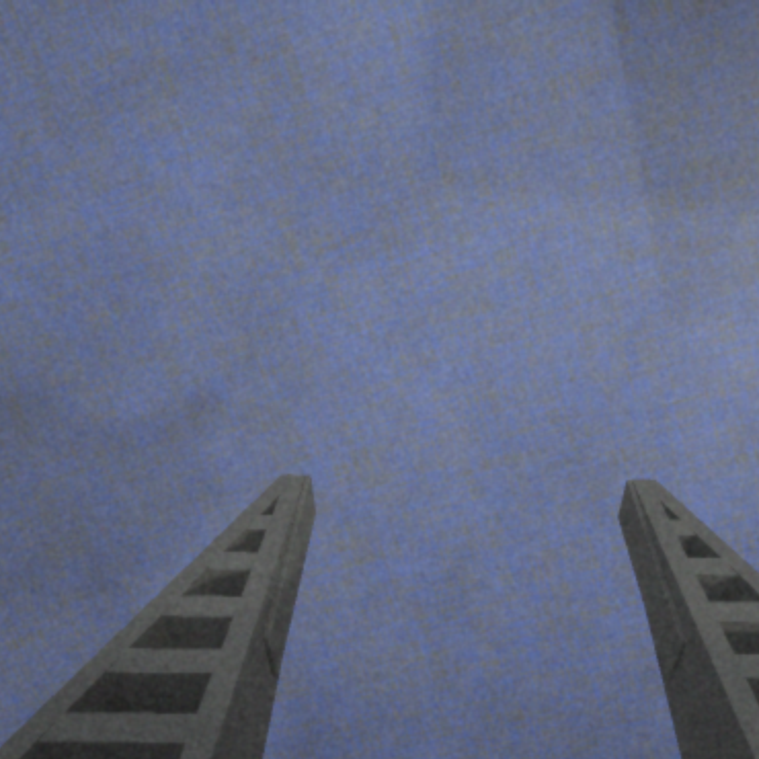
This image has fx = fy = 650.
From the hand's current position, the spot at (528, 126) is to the right.
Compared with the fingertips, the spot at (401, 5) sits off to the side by 1.8 centimetres to the left.
